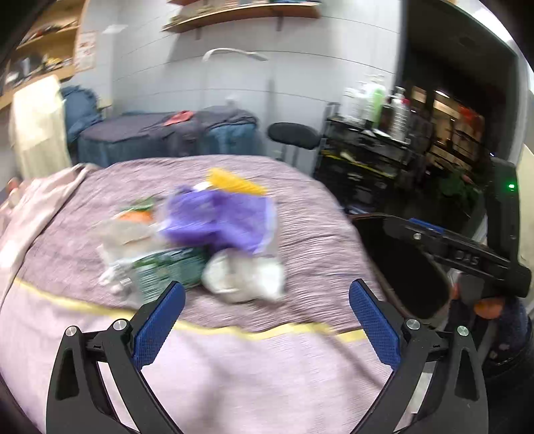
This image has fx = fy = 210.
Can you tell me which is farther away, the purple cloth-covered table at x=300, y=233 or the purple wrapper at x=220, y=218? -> the purple cloth-covered table
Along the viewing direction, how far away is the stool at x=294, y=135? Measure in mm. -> 1035 millimetres
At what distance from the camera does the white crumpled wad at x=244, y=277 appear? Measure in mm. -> 201 millimetres
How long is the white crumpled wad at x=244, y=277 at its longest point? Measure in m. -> 0.091 metres
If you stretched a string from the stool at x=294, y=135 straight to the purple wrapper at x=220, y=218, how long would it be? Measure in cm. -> 97.7 centimetres
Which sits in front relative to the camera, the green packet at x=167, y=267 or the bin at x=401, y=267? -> the green packet
